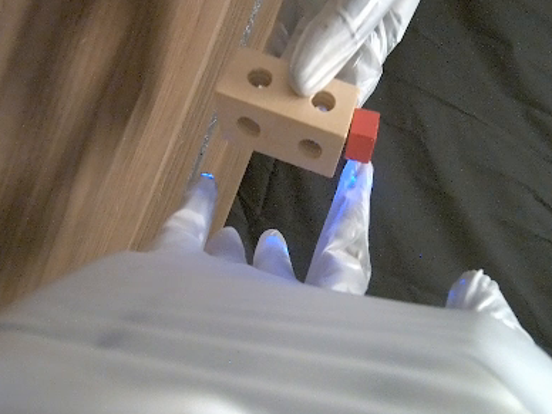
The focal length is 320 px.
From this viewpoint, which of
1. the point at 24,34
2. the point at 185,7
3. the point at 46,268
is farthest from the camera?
the point at 185,7

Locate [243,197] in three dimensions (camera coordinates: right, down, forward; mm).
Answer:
(-63, -18, 688)

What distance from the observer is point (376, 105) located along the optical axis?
2.273ft

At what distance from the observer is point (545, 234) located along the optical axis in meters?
0.649

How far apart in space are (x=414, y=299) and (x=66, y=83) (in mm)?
678

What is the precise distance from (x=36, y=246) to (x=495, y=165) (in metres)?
0.788

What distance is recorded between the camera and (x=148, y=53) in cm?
27.0

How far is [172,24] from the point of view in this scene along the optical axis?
28.4cm

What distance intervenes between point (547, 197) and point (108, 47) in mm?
832

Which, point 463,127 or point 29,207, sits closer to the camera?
point 29,207

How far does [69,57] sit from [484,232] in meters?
0.751

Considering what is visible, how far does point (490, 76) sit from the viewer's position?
0.676 m

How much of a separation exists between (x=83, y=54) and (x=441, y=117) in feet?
2.231

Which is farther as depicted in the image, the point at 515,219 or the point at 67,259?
the point at 515,219

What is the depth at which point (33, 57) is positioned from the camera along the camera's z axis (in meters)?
0.186

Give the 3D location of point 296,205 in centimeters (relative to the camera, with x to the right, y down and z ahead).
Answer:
(4.8, -0.2, 67.6)

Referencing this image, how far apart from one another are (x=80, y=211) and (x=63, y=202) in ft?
0.064

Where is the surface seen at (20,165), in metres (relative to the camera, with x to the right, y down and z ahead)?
(-0.145, -0.021, 0.201)

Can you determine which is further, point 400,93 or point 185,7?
point 400,93

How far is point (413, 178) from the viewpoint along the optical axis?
678 mm

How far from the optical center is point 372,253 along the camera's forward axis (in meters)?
0.677

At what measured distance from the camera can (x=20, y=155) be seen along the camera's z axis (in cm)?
19.8

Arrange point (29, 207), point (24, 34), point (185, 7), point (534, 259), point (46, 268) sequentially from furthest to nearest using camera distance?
point (534, 259) > point (185, 7) > point (46, 268) > point (29, 207) > point (24, 34)
